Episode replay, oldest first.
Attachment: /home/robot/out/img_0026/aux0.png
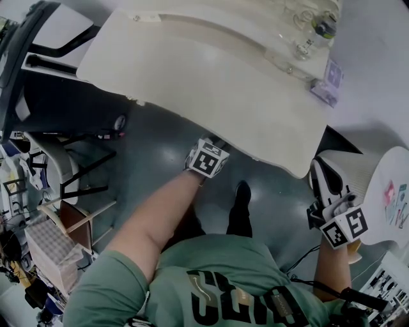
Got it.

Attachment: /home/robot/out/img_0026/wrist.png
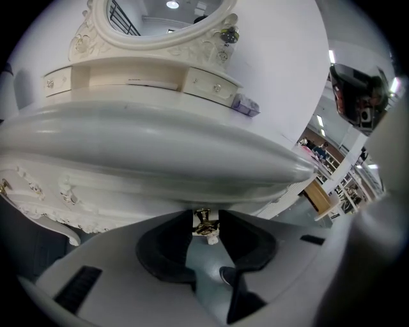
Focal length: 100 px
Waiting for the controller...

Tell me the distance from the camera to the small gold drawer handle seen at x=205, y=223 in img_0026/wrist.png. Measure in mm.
94 mm.
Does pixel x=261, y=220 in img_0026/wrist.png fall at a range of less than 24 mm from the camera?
No.
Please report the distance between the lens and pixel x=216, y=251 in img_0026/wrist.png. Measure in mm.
574 mm.
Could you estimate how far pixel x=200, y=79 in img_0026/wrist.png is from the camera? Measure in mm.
225 mm.
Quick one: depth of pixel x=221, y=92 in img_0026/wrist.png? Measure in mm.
262 mm.
